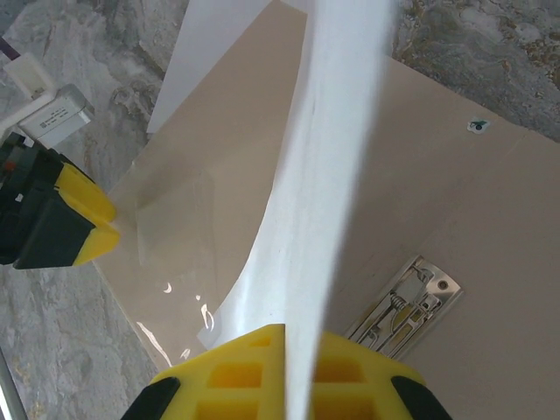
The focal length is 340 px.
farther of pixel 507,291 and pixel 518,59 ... Pixel 518,59.
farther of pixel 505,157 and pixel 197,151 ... Pixel 197,151.
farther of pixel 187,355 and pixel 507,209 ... Pixel 187,355.
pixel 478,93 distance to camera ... 24 cm.
